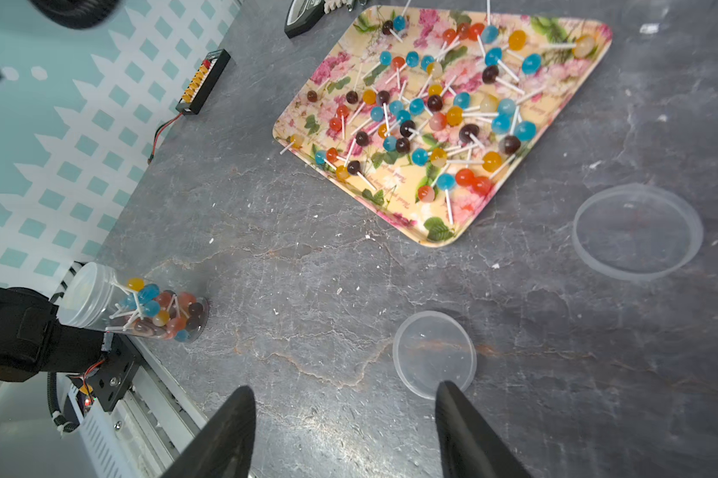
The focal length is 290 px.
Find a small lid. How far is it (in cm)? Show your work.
Location: (433, 344)
Endpoints: (395, 365), (471, 342)
Span in the image = sqrt((471 - 395)^2 + (365 - 342)^2) = 79 px
Real span: about 5.6 cm
Distance from the camera = focal length * real span / span in the image = 290 * 5.6 / 79 = 20.6 cm
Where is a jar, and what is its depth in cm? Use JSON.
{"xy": [115, 301], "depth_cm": 27.1}
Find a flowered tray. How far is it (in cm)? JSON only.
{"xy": [393, 172], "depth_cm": 28.3}
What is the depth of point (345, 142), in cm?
33.2
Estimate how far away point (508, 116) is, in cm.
23.7
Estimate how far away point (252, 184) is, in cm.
40.0
